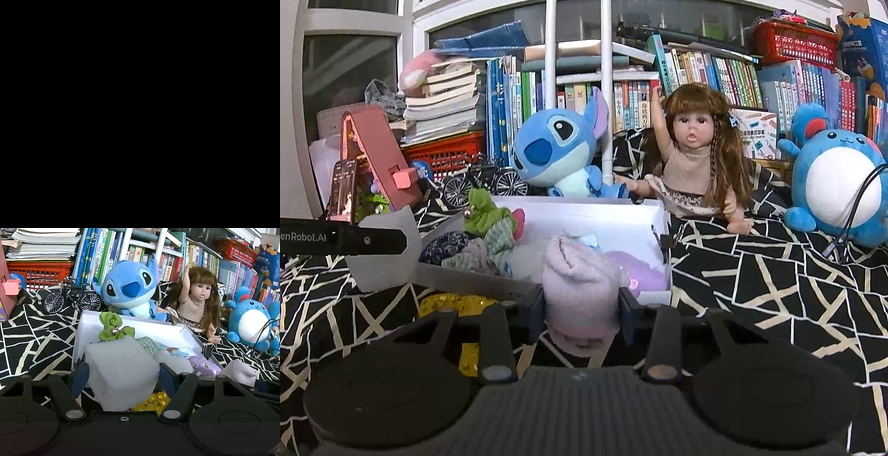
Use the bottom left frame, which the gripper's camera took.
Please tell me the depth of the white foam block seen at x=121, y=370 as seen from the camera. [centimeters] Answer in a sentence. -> The estimated depth of the white foam block seen at x=121, y=370 from the camera is 13.9 cm.
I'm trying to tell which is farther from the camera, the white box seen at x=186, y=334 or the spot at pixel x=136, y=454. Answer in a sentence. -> Of the white box seen at x=186, y=334 and the spot at pixel x=136, y=454, the camera is farther from the white box seen at x=186, y=334.
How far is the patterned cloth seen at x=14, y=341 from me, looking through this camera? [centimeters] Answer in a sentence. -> Measured from the camera, the patterned cloth seen at x=14, y=341 is 25.7 cm away.
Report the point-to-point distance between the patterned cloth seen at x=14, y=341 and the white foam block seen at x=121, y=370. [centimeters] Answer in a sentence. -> A straight line from the patterned cloth seen at x=14, y=341 to the white foam block seen at x=121, y=370 would be 25.8 cm long.
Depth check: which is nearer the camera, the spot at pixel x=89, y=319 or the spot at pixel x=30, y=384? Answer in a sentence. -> Between the spot at pixel x=89, y=319 and the spot at pixel x=30, y=384, the one that comes first in depth is the spot at pixel x=30, y=384.
